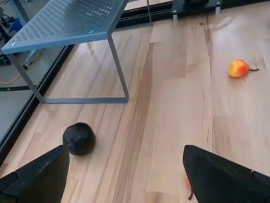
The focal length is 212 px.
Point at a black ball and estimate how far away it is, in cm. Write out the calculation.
Location: (79, 138)
Edge pixels: (71, 125), (86, 154)
Span in pixels = √((86 - 71)² + (154 - 125)²) = 33 px
Real span ≈ 5.6 cm
Depth = focal length · real span / span in pixels = 212 · 5.6 / 33 = 36.0 cm
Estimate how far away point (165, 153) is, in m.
0.329
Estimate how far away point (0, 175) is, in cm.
40.6
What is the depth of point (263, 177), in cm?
6.9
